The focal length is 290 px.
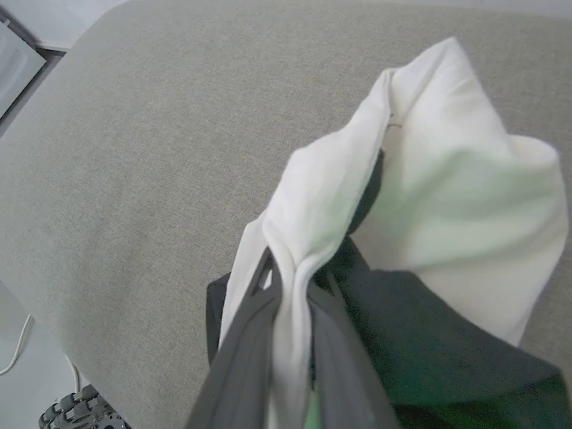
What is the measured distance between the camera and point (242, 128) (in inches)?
10.97

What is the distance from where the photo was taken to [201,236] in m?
0.249

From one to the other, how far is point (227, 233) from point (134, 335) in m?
0.115

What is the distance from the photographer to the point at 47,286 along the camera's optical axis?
30.9 centimetres

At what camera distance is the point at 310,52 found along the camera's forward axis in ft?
0.968

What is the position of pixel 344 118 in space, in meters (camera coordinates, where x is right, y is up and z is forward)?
(0.049, 0.081, 0.244)

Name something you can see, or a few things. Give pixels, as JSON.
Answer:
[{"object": "garment", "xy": [450, 196]}]

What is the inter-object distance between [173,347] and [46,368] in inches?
33.47

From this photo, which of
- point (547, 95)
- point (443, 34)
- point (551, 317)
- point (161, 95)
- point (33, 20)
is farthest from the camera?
point (33, 20)

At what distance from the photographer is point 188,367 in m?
0.214

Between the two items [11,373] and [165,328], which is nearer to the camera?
[165,328]

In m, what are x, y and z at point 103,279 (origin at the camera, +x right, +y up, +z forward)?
(-0.172, -0.062, 0.279)

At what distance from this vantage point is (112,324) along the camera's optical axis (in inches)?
10.16

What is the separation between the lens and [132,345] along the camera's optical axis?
0.789 ft

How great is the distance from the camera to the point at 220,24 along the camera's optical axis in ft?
1.266

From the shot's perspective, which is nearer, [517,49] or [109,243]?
[517,49]

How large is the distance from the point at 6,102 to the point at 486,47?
5.818ft

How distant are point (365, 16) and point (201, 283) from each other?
310 millimetres
